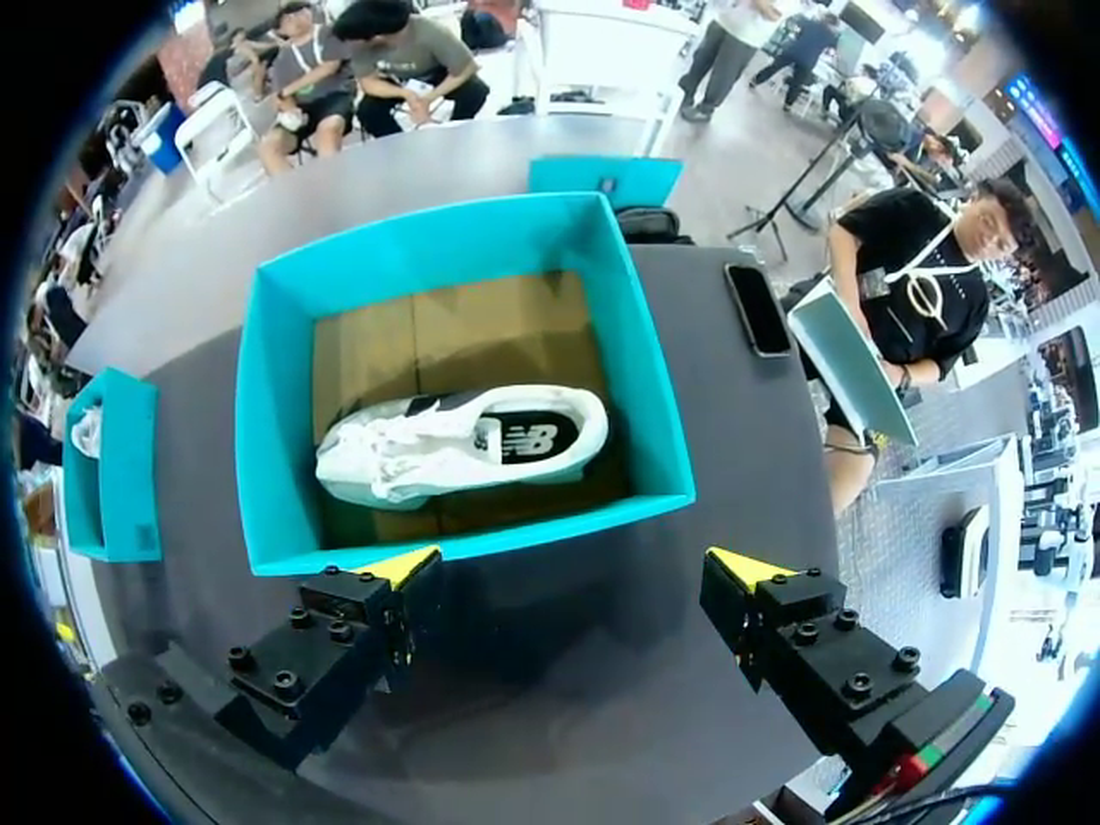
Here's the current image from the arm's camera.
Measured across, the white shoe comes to 8.0 centimeters.
